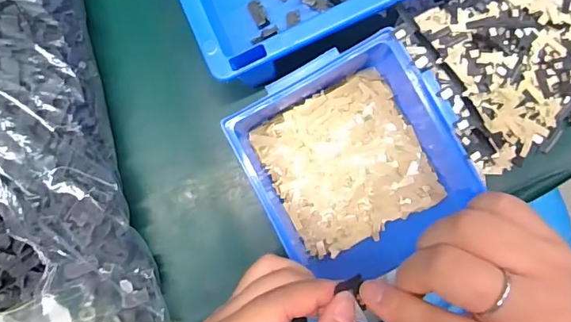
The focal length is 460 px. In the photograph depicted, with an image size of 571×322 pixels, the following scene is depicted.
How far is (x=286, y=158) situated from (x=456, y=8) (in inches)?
6.39

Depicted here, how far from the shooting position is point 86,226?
0.319 meters

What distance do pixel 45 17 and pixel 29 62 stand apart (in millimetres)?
34

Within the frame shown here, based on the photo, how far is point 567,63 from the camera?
32.6cm

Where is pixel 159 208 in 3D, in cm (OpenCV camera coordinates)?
(-9.7, 3.7, 35.3)

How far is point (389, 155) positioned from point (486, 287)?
155 mm

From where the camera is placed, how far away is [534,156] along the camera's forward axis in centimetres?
33.2

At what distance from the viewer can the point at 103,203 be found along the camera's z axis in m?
0.308

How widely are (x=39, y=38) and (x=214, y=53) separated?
11.9cm

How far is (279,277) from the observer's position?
23.8 cm

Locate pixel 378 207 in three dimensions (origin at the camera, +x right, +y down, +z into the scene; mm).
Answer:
(66, 33, 324)

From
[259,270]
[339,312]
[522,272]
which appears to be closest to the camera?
[522,272]

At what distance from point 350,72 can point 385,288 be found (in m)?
0.170

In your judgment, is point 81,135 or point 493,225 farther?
point 81,135

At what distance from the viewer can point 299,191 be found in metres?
0.324

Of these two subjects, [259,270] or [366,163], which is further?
[366,163]

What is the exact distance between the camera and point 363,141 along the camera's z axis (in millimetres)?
327

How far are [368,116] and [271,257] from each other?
131 millimetres

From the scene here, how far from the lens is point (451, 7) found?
13.09 inches

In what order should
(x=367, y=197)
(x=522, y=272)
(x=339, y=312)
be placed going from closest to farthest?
(x=522, y=272) < (x=339, y=312) < (x=367, y=197)

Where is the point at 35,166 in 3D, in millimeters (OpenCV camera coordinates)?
(-159, 4, 289)

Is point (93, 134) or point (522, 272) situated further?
point (93, 134)

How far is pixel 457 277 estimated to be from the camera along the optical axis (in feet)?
0.610
